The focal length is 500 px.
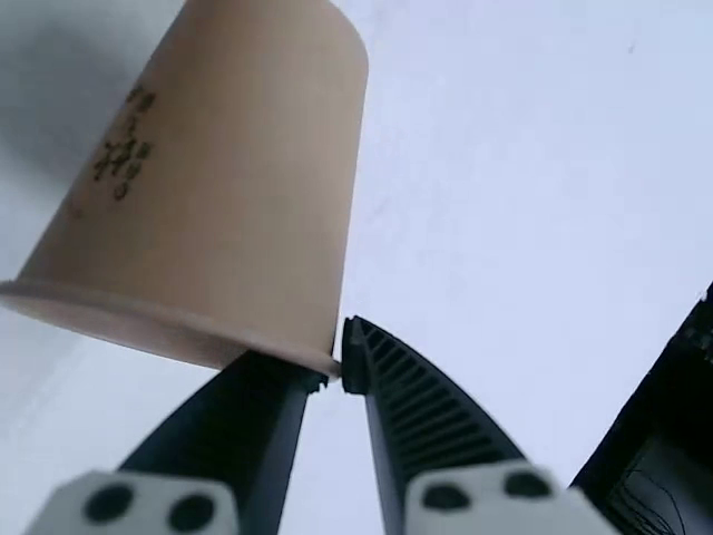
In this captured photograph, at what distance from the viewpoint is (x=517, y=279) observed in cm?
29.2

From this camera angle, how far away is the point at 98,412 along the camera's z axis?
190mm

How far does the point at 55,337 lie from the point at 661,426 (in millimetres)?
2016

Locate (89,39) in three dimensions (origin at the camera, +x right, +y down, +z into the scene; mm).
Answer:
(-78, -67, 153)

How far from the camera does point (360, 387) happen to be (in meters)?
0.115

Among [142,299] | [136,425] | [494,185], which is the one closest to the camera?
[142,299]

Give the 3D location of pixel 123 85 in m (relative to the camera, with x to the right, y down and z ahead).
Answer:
(-0.072, -0.056, 0.162)

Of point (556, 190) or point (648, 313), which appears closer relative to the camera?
point (556, 190)

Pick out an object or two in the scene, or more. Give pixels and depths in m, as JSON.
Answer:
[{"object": "held paper cup", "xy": [212, 190], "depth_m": 0.101}]

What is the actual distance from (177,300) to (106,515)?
0.114 feet

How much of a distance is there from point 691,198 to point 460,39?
9.77 inches

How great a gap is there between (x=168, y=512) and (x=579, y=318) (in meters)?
0.321

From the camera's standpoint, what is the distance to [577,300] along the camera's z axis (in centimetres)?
33.0

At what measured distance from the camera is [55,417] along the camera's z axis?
0.182 metres

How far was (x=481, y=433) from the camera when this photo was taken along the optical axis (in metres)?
0.091

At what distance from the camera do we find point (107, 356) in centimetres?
18.4

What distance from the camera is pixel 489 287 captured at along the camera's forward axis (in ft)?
0.923

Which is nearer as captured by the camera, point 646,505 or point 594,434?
point 594,434
